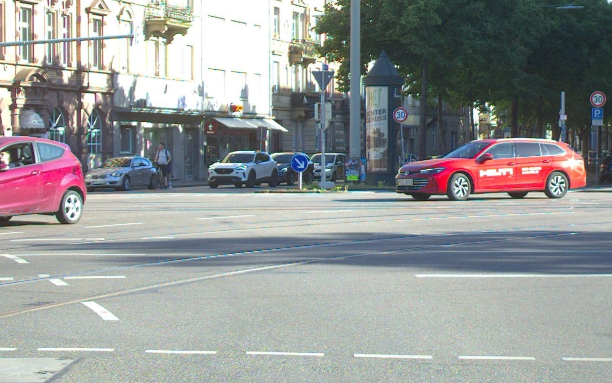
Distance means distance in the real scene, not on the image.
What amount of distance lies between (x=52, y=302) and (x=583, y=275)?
19.7 ft

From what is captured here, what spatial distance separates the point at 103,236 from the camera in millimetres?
23847

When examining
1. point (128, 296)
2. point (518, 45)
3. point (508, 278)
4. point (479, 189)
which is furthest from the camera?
point (518, 45)

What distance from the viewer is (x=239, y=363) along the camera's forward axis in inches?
412

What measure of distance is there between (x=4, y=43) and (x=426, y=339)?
48.4 metres

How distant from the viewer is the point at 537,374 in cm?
1037

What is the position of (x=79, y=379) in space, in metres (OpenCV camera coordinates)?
(-1.35, 1.11, 9.74)

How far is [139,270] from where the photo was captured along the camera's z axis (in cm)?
1758

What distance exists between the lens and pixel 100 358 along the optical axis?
10.7 meters

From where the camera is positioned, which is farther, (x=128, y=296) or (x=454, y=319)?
(x=128, y=296)

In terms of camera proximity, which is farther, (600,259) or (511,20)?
(511,20)

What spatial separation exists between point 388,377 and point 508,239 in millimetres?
12857

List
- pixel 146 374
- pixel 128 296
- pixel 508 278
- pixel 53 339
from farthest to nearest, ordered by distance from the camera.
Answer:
pixel 508 278, pixel 128 296, pixel 53 339, pixel 146 374

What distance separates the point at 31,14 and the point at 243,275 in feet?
174

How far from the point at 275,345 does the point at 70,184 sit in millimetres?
15887

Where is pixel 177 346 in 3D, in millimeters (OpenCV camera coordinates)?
(-884, 1060, 11211)

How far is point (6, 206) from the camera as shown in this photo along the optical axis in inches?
1004

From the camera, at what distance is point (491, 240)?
73.4 ft

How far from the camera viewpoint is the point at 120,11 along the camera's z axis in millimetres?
75592

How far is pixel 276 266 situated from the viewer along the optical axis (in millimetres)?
17892

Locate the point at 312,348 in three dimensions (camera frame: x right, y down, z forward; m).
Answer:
(0.05, 1.09, 11.36)

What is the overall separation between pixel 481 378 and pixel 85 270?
8157 millimetres

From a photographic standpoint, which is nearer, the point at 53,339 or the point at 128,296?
the point at 53,339
